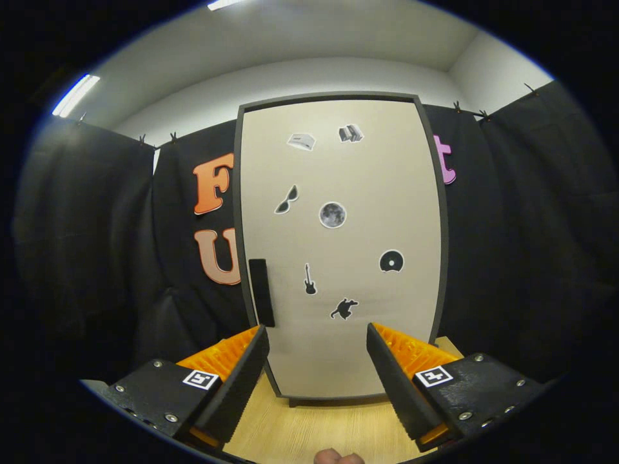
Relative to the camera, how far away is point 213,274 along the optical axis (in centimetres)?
87.9

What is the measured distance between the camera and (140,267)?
2.654ft

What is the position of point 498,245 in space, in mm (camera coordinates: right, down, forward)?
(904, 60, 711)

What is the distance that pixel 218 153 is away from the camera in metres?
0.871

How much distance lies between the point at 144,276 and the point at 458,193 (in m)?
1.604

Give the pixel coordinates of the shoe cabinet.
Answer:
[345,187]

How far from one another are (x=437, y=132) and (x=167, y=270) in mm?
1580

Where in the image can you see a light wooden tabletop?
[320,429]

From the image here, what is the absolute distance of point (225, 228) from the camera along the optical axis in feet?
2.821

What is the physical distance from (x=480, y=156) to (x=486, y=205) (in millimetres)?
287

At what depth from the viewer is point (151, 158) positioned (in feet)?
2.965

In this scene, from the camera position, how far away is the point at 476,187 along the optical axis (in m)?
0.752

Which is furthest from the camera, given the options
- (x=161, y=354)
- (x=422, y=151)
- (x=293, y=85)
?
(x=293, y=85)

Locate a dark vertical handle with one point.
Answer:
(261,291)

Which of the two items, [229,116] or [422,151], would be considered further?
[229,116]

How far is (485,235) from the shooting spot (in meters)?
0.744

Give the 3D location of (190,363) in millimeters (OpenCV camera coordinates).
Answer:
(-66, 80, 79)

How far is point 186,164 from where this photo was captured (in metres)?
0.905

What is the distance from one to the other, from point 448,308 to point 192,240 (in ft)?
4.247
